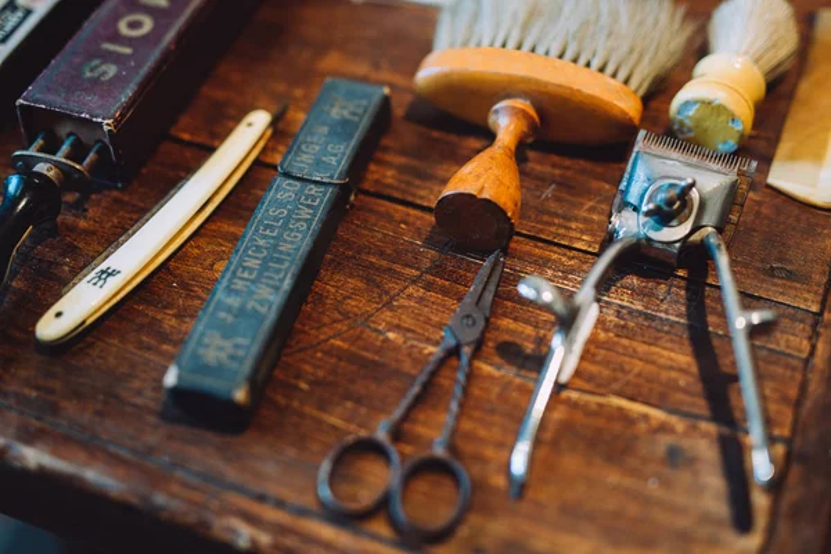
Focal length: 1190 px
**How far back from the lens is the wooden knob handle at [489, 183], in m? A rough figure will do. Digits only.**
0.54

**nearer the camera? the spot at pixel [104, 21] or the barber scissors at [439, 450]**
barber scissors at [439, 450]

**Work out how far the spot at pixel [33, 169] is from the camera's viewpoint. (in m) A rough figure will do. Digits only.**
0.56

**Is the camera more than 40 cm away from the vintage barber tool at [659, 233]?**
yes

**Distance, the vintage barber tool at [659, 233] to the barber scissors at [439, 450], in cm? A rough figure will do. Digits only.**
15

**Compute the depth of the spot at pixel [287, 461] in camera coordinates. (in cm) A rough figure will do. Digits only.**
49

